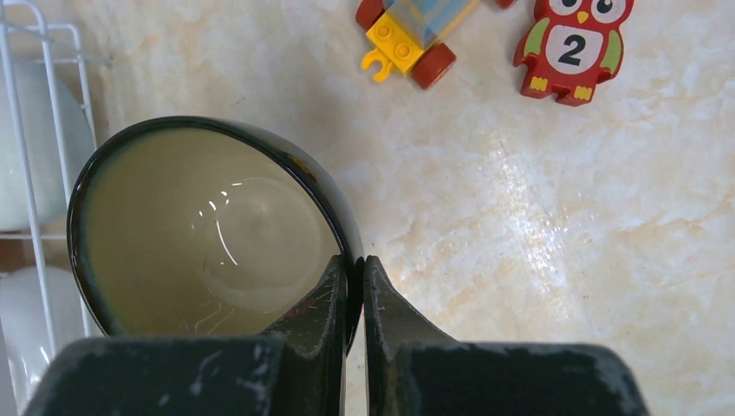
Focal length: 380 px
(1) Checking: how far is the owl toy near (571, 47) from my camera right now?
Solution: 20.9 cm
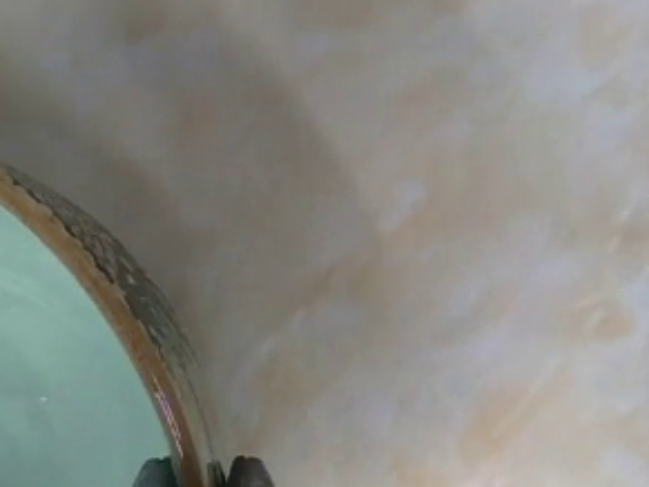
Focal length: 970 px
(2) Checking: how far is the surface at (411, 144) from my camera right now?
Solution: 17.9 cm
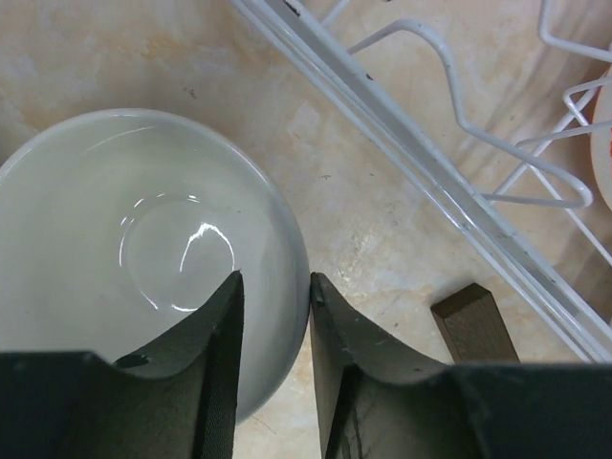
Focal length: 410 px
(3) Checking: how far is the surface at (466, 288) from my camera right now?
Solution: 23.1 cm
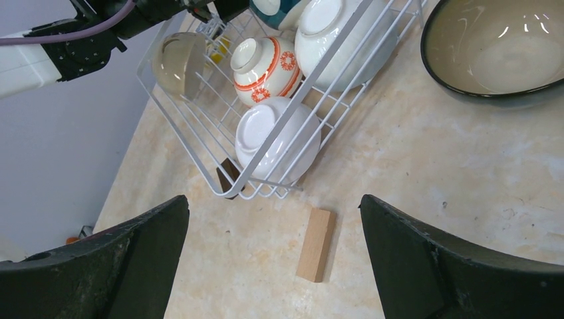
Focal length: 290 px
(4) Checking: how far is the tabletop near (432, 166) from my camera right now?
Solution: 27.2 cm
